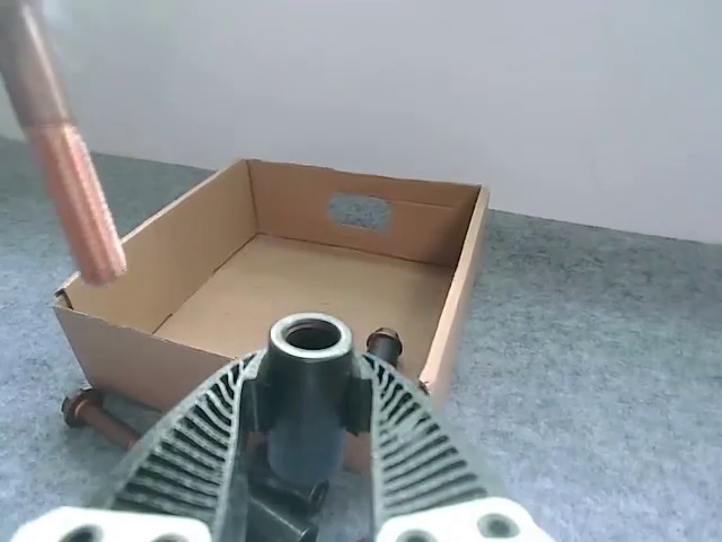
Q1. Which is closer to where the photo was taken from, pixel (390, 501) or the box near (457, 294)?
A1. pixel (390, 501)

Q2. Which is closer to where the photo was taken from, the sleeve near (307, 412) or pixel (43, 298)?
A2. the sleeve near (307, 412)

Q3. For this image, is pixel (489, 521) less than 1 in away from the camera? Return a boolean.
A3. false

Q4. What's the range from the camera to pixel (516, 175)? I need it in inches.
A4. 16.7 in

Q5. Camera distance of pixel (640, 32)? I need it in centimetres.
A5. 34.3 cm

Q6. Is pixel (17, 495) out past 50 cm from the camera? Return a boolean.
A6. false

